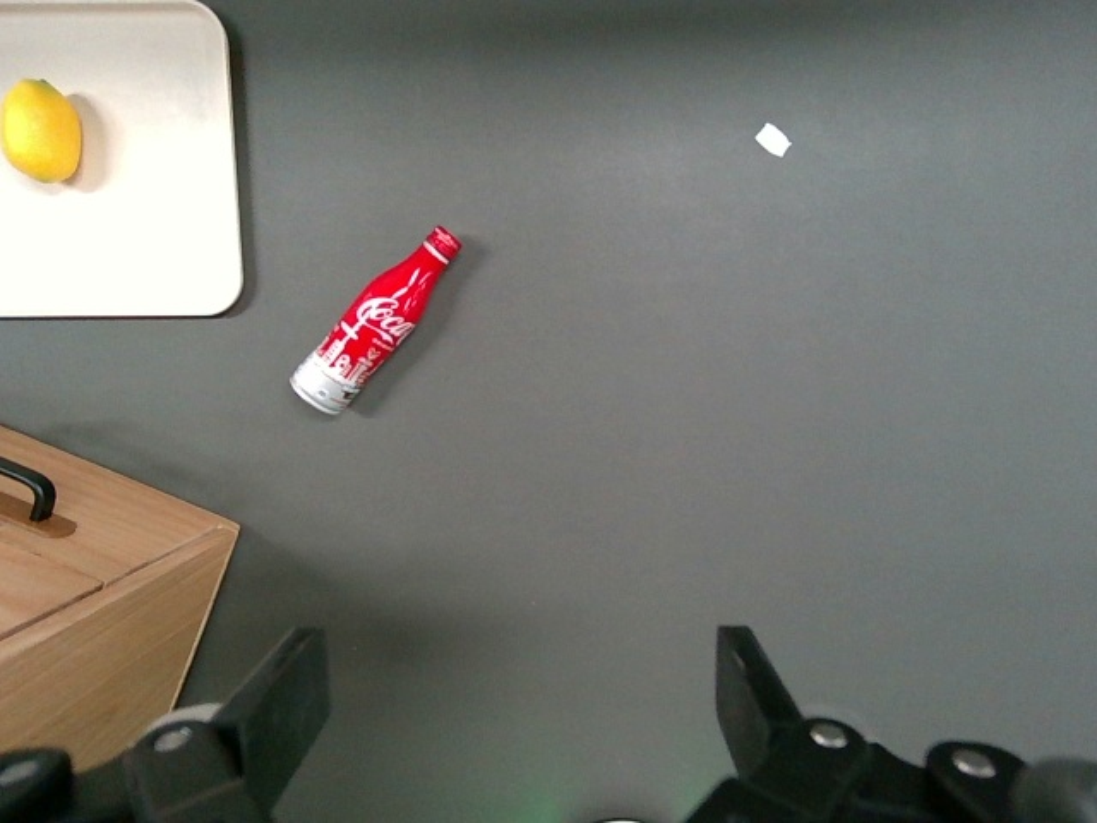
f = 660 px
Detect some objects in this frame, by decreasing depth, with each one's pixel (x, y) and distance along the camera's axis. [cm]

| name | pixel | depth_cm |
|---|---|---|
| white tray | [148, 223] | 58.5 |
| small white paper piece | [770, 136] | 57.5 |
| red coca-cola bottle | [389, 307] | 54.5 |
| yellow lemon | [40, 131] | 53.6 |
| wooden box | [107, 600] | 44.2 |

